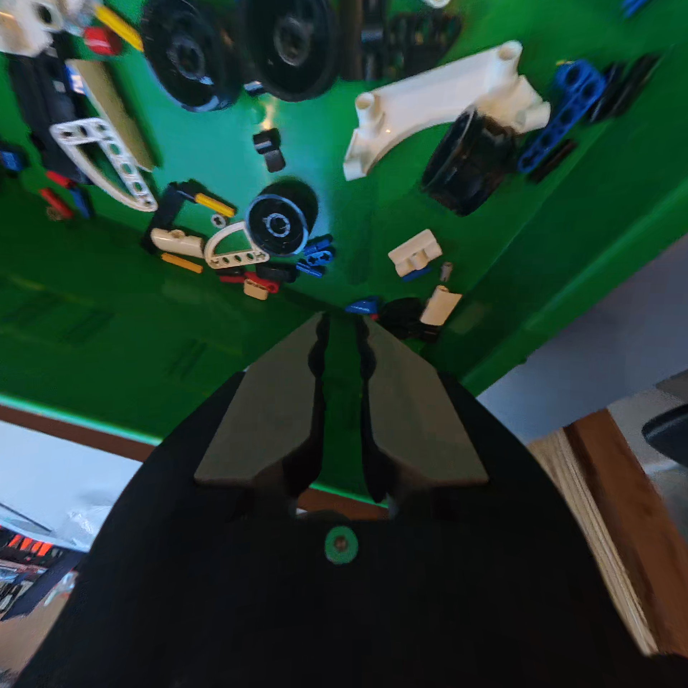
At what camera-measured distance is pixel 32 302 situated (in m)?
0.132

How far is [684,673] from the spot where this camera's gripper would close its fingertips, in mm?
329

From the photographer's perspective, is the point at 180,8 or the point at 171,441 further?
the point at 180,8

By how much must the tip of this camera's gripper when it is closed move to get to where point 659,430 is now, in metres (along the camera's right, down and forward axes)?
(0.303, 0.098, 0.125)

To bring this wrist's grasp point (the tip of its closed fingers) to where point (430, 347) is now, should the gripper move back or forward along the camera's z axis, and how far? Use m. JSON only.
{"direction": "forward", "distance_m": 0.037}

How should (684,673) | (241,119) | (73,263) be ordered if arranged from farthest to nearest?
(684,673)
(73,263)
(241,119)

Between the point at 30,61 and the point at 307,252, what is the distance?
0.411 ft

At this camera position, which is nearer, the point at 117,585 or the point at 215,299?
the point at 117,585

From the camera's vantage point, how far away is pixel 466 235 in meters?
0.144

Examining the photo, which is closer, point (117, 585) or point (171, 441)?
point (117, 585)

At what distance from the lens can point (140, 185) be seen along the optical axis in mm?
145

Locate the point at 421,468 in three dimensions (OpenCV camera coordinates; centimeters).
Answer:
(1.8, 2.9, 6.6)

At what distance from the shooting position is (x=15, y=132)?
0.453 feet

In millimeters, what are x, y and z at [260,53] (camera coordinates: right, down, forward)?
(-27, -94, 93)

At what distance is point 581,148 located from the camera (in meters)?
0.112

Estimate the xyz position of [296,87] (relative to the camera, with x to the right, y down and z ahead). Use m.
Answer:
(-0.016, -0.086, 0.097)

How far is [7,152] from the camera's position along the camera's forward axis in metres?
0.138

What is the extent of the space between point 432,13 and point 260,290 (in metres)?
0.136

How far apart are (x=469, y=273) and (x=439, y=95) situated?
81mm

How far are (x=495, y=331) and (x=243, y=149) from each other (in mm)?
142

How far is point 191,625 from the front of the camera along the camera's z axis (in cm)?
4.1

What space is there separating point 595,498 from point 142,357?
788 millimetres

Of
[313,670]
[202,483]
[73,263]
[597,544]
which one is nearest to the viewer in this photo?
[313,670]

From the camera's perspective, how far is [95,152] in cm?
13.7

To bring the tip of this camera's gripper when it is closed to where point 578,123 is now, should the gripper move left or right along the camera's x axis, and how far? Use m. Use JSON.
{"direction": "right", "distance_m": 0.088}

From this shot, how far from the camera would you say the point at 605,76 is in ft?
0.318

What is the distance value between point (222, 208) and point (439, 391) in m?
0.133
